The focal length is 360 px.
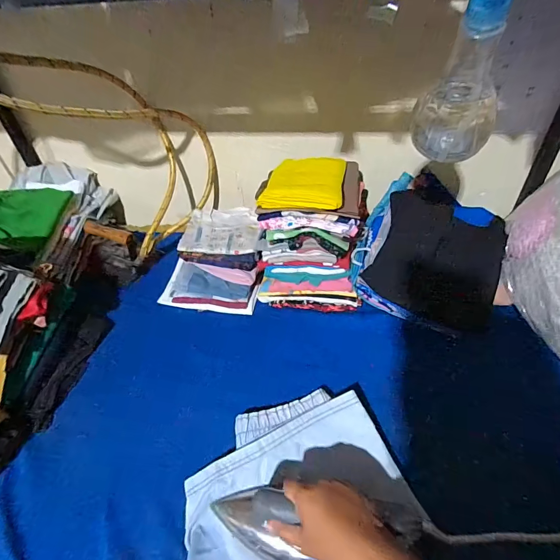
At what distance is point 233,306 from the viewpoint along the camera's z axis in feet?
2.407

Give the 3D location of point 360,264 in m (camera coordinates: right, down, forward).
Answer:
(0.155, -0.030, 0.683)

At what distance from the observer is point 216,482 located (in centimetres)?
48.8

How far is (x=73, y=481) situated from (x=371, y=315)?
575 millimetres

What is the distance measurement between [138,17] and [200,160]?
0.300 meters

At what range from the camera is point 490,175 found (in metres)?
0.761

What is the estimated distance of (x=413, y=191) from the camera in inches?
30.18

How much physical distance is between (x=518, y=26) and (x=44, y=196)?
3.215ft

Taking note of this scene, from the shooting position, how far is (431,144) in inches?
15.93

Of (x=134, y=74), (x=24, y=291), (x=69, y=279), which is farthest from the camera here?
(x=69, y=279)

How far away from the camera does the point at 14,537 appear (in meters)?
0.491

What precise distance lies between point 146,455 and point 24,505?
174mm

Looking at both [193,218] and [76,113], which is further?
[193,218]

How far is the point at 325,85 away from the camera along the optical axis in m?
0.707

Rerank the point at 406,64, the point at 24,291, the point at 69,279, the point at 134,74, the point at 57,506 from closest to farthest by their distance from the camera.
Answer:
1. the point at 57,506
2. the point at 24,291
3. the point at 406,64
4. the point at 134,74
5. the point at 69,279

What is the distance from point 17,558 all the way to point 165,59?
830 mm

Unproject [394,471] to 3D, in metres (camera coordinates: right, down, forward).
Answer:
(0.160, 0.268, 0.497)

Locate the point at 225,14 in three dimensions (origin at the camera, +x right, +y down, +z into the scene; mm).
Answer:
(-97, -474, 633)

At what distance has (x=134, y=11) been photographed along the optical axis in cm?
61.6

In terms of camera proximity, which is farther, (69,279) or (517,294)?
(69,279)

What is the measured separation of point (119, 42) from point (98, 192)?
37.6 centimetres

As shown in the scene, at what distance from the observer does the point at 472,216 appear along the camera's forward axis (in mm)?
712

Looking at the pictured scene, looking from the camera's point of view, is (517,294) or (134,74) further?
(134,74)
